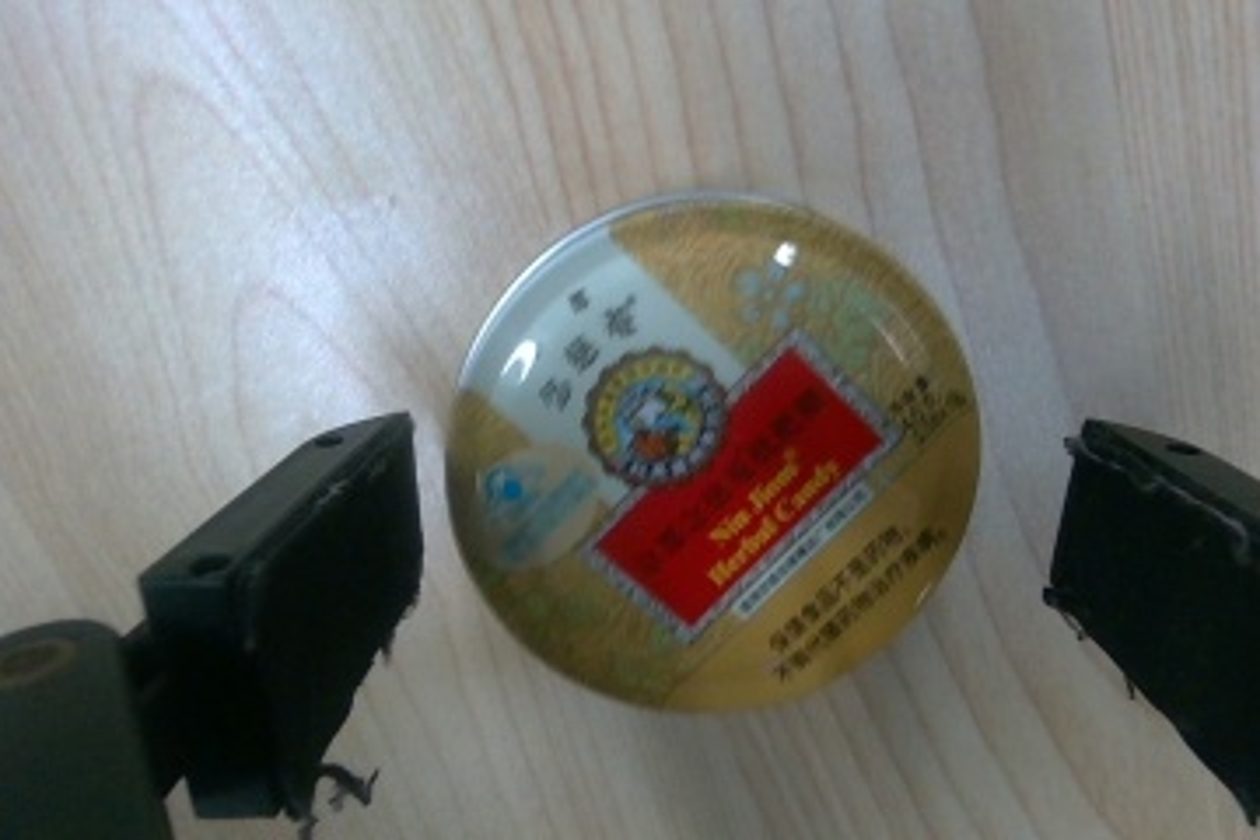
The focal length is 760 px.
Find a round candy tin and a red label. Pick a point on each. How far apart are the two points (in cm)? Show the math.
Round candy tin: at (715, 456), depth: about 9.7 cm
Red label: at (701, 530), depth: about 10.0 cm
Gap in the image plane: about 1.0 cm
Depth gap = 10.0 - 9.7 = 0.3 cm
Total distance = sqrt(gap in the image plane^2 + depth gap^2) = sqrt(1.0^2 + 0.3^2) = 1.0 cm
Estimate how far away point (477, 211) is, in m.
0.110
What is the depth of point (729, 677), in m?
0.106
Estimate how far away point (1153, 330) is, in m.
0.123
